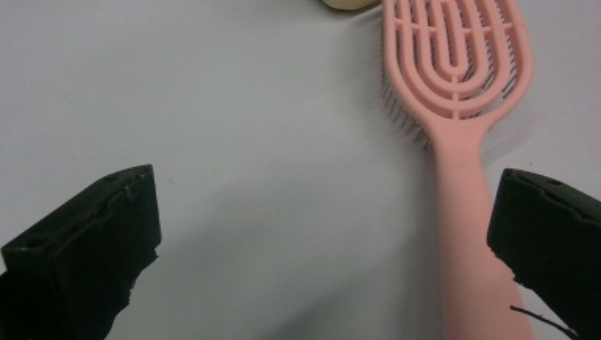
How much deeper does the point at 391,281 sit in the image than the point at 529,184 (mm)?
about 80mm
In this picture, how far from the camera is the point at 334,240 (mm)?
about 166mm
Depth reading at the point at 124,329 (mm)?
about 151mm
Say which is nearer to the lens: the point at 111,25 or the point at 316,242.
the point at 316,242
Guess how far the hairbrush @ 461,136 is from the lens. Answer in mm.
about 162mm
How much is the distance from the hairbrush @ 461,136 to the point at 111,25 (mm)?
about 254mm
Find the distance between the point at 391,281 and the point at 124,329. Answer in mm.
about 124mm
